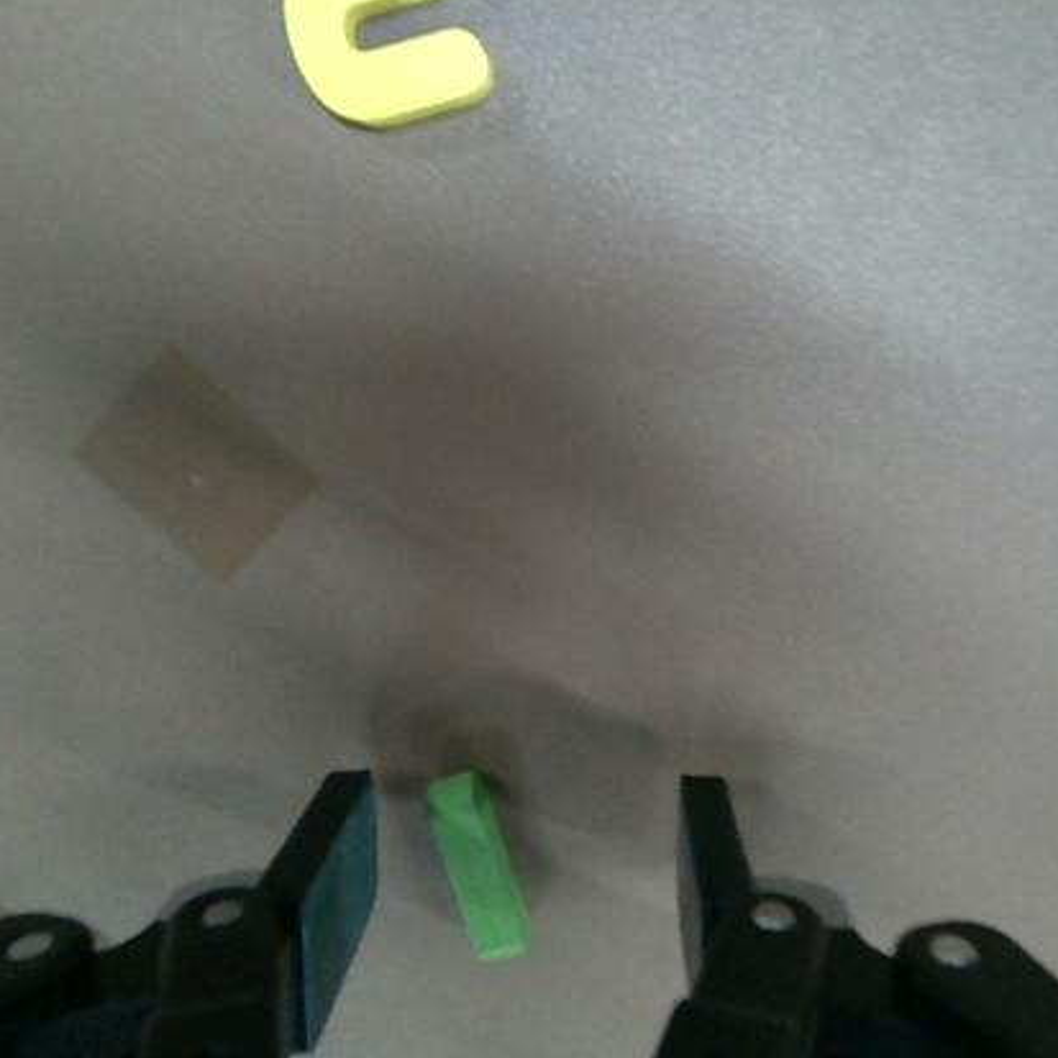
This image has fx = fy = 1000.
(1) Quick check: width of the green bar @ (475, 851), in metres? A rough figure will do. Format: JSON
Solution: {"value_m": 0.01}
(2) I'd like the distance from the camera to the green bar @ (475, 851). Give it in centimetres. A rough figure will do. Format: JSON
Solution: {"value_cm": 16}
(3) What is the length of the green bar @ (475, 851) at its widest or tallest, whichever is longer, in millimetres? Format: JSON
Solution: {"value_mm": 32}
